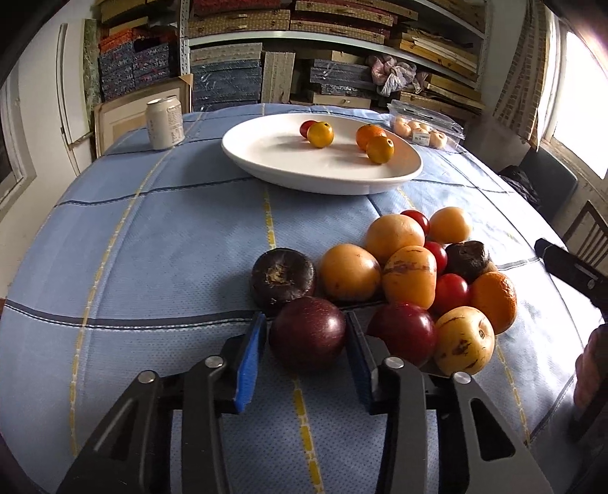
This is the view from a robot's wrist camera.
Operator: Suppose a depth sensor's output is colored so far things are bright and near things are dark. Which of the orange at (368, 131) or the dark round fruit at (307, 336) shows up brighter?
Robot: the orange
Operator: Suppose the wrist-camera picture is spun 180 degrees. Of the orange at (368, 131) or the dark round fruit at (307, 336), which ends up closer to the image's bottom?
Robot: the orange
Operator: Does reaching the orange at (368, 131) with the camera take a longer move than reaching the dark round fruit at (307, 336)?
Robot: yes
